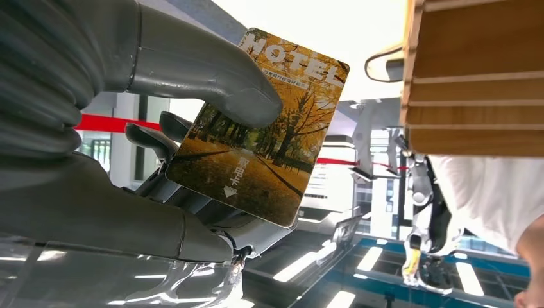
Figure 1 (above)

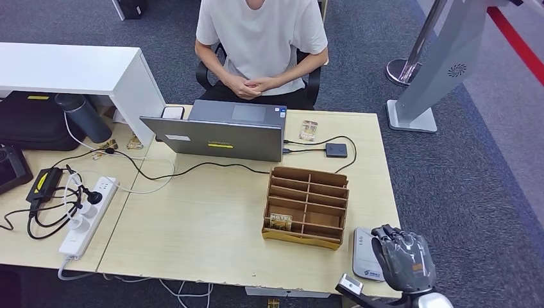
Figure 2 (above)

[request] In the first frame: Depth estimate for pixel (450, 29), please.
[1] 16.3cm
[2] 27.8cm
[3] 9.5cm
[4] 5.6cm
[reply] 1
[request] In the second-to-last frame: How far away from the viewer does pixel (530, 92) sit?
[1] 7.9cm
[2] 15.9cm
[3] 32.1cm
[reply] 2
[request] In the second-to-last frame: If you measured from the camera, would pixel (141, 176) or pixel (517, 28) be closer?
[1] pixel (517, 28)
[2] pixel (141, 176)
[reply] 1
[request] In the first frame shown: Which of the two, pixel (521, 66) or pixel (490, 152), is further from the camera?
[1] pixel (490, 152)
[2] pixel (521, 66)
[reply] 1
